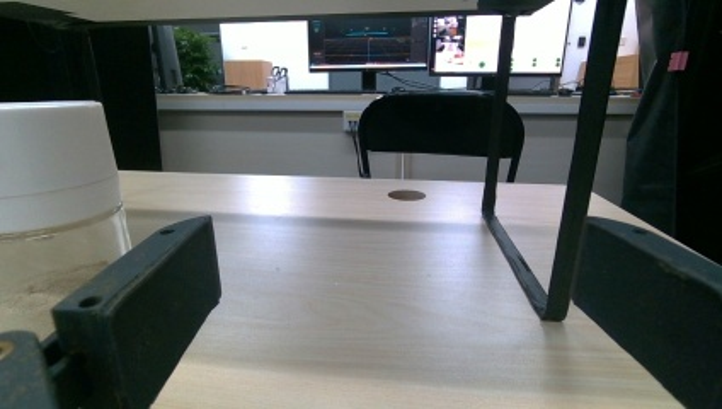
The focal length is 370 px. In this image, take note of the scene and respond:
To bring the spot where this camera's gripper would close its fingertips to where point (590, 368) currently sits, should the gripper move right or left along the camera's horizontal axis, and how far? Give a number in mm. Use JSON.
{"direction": "right", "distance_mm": 119}

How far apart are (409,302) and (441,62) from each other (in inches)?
66.82

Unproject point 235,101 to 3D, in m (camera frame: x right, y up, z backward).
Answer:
(-0.539, 0.445, -1.605)

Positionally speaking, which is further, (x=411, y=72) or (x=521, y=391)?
(x=411, y=72)

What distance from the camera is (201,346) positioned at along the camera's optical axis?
0.216 meters

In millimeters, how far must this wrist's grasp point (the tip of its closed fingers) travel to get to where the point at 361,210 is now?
342

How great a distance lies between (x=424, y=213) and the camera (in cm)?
44.7

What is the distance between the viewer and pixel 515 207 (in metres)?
0.504

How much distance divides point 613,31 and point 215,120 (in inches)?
65.79

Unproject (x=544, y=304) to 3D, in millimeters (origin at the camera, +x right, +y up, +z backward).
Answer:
(131, -71, -263)

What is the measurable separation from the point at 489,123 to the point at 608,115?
0.870m

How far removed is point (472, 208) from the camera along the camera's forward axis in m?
0.472

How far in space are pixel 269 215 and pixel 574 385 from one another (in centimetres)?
33.6

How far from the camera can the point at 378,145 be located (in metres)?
1.007

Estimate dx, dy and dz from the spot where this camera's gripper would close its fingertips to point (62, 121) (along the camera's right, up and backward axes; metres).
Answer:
(-0.127, 0.039, -0.033)

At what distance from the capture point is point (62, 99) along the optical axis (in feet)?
4.489

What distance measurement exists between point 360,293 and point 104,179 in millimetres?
176

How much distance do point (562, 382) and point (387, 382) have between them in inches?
3.67

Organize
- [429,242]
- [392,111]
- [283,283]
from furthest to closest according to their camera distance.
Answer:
[392,111] > [429,242] > [283,283]

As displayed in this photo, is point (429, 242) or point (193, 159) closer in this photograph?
point (429, 242)

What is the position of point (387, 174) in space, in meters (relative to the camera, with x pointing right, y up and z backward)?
(0.118, 0.129, -1.626)

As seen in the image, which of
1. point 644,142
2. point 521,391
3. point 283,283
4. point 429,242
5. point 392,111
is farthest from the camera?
point 644,142

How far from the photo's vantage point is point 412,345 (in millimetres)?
222

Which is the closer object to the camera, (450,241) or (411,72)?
(450,241)

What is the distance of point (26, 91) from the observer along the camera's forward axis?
4.192ft

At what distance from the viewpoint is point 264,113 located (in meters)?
1.619

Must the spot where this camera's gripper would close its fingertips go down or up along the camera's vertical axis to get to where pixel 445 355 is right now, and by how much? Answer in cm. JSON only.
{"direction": "down", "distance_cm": 8.1}
